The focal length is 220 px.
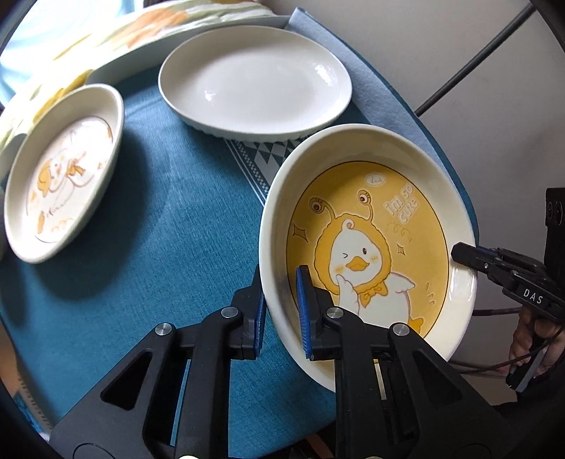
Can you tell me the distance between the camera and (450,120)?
1.322 feet

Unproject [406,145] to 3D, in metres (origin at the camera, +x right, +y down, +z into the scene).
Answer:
(0.107, -0.062, 0.160)

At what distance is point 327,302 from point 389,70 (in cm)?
68.8

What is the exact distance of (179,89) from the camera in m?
0.17

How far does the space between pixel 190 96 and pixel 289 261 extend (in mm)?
180

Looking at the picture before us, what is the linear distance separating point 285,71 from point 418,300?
0.899 feet

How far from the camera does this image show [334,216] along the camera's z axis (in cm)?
15.3

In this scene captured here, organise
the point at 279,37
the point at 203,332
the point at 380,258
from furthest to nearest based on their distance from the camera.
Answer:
the point at 279,37
the point at 380,258
the point at 203,332

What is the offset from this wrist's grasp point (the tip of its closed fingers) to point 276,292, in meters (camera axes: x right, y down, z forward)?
(-0.003, 0.002, -0.031)

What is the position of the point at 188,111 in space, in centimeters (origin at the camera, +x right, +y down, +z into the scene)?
(-8.8, -9.8, 17.0)

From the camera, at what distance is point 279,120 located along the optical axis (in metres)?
0.19

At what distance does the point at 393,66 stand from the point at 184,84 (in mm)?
597

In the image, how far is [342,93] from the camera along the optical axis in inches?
7.64

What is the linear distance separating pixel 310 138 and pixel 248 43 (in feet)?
0.58

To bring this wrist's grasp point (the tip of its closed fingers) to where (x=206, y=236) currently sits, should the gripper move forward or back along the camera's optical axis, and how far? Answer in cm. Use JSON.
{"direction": "forward", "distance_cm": 2.1}

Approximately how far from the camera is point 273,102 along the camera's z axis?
196 mm

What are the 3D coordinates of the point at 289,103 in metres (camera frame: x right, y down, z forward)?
(0.006, -0.115, 0.199)

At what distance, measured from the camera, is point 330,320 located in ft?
0.24

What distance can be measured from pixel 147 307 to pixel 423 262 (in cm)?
23.0

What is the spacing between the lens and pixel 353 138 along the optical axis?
15.4cm

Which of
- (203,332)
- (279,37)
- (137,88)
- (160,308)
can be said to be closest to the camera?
(203,332)

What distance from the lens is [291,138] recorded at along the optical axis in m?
0.17

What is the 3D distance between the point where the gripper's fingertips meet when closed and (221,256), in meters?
0.05

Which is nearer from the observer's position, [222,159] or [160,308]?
[160,308]

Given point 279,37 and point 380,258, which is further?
point 279,37

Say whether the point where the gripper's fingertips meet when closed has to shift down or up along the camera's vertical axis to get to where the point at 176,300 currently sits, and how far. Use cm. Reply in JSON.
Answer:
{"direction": "down", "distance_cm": 2.6}
